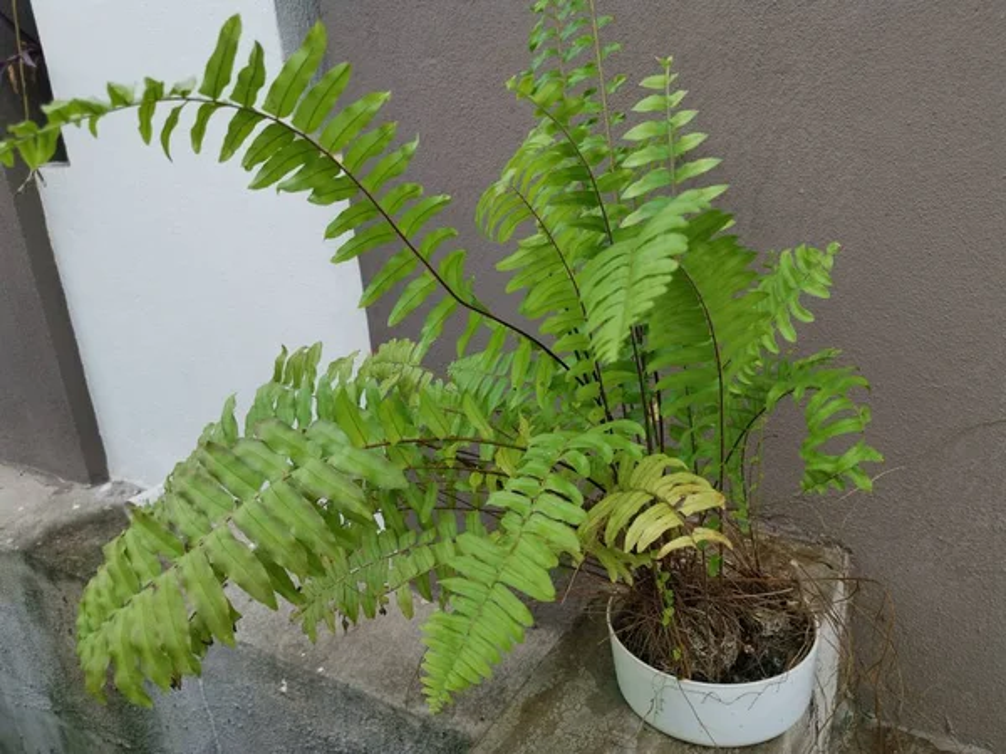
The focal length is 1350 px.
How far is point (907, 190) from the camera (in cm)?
140.2
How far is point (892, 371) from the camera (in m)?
1.482
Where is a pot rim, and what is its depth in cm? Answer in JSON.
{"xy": [718, 686], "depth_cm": 127.3}
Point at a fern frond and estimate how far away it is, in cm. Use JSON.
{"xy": [510, 565], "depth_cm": 113.2}
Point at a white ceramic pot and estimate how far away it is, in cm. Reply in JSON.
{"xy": [715, 701], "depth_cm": 127.9}
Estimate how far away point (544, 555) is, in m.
1.122
